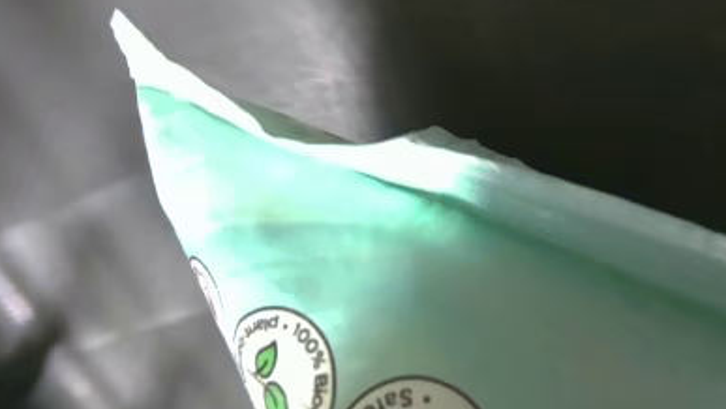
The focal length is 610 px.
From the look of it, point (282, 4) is 4.0 inches from the camera.
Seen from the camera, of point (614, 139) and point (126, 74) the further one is point (126, 74).
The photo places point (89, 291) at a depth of 5.8 inches.
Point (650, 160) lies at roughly 3.6 inches from the camera.
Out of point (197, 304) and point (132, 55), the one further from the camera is point (197, 304).
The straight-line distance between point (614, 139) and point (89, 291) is 4.7 inches.
